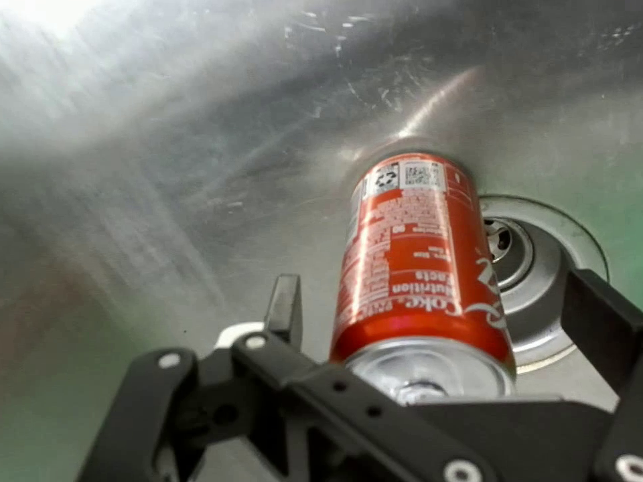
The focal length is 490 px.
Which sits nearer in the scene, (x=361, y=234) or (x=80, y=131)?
(x=361, y=234)

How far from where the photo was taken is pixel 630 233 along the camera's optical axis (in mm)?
208

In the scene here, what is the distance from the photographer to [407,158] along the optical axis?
0.645 ft

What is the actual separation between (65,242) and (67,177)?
2.9 cm

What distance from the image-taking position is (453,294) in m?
0.14

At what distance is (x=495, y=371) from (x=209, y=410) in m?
0.07

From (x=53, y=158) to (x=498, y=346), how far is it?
0.20m

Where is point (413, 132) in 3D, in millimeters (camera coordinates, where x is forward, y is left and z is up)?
(200, -38, 44)

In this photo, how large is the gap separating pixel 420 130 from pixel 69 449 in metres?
0.19

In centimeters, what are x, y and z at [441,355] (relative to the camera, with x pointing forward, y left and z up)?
(12.9, -3.2, -3.0)

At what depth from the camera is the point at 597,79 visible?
0.18 metres

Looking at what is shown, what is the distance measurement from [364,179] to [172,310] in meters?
0.12

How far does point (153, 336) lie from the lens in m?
0.25

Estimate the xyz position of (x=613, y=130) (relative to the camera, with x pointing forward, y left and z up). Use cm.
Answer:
(18.6, -11.3, 4.3)

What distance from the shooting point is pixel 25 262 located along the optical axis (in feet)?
0.67

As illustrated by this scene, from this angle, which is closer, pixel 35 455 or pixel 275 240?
pixel 35 455

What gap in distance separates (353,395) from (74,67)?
184 mm

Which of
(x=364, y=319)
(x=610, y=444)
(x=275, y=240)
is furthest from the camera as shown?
(x=275, y=240)

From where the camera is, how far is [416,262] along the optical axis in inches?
5.89

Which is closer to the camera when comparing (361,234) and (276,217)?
(361,234)

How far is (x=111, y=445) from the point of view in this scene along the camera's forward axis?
0.09 meters

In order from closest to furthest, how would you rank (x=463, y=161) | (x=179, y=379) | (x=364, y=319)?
(x=179, y=379) < (x=364, y=319) < (x=463, y=161)

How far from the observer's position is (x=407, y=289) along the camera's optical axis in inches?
5.57
